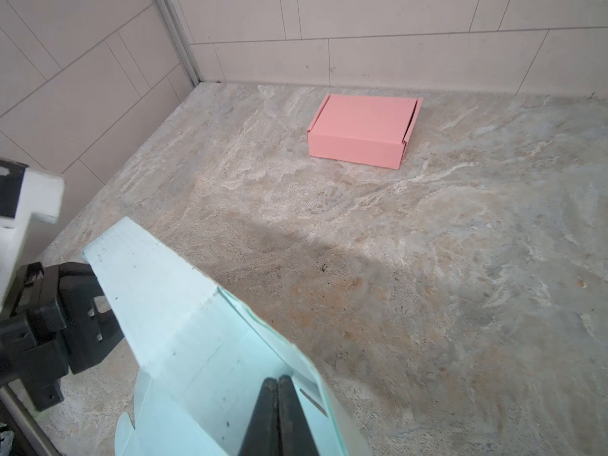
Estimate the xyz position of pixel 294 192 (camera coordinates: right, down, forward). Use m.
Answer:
(-0.019, -0.053, 0.429)

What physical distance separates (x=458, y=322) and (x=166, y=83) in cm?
80.7

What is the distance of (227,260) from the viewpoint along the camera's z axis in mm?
371

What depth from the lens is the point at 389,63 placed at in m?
0.541

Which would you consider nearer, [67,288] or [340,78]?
[67,288]

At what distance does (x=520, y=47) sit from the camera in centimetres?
46.2

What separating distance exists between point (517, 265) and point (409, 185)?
15.4 cm

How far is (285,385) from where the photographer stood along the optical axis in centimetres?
8.4

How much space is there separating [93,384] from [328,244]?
14.04 inches

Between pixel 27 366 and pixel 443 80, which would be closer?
pixel 27 366

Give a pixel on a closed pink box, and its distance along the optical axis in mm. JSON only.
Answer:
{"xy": [362, 130], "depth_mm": 421}

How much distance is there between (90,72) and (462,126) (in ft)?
2.382

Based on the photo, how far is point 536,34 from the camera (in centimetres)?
44.5

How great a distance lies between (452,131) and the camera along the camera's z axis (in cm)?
45.2

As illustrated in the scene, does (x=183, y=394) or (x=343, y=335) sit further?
(x=343, y=335)

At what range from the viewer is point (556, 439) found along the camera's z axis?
233 millimetres

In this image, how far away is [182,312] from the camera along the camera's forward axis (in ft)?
0.321

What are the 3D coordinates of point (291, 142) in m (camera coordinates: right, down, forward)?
(-0.029, -0.151, 0.502)
